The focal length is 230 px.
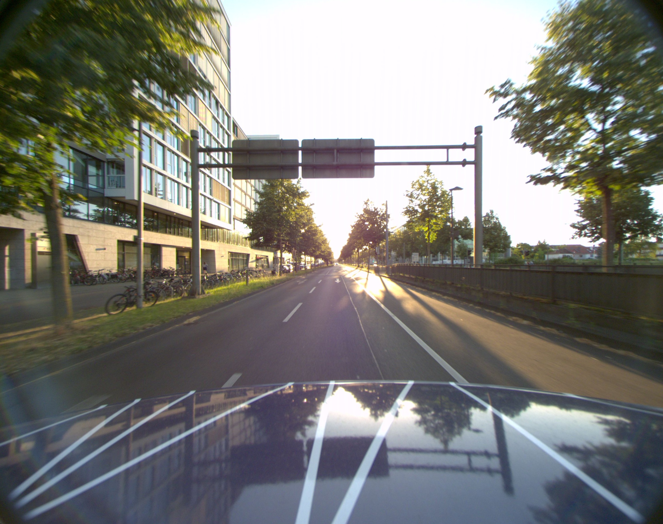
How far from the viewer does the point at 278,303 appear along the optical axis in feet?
32.6

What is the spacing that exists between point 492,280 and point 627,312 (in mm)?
3758

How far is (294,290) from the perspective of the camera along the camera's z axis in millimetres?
14574

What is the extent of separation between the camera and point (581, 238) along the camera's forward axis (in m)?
27.1

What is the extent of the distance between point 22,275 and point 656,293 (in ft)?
86.5

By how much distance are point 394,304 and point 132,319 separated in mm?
8504

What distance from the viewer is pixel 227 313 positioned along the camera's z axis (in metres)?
8.46

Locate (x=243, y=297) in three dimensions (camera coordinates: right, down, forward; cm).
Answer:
(-435, 159, 1128)

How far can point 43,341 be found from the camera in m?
4.88

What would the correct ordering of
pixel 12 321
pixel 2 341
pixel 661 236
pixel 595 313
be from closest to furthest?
pixel 595 313 < pixel 2 341 < pixel 12 321 < pixel 661 236

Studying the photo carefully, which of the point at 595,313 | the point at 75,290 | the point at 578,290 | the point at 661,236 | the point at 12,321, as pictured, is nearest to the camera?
the point at 595,313

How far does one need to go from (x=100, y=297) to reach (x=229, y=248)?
97.0 ft

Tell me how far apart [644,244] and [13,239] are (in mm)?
111703

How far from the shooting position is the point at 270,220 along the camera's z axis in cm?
2280

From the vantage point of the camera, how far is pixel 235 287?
14015mm

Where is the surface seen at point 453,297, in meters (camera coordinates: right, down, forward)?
(4.89, 1.34, 9.42)

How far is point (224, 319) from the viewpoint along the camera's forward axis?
7.50 meters

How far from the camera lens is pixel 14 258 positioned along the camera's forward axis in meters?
14.2

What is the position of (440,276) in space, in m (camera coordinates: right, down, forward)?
(5.55, 0.61, 12.03)

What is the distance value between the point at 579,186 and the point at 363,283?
13.2m

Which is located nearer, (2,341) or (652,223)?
(2,341)

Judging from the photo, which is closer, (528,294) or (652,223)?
(528,294)

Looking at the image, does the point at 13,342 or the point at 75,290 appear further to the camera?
the point at 75,290
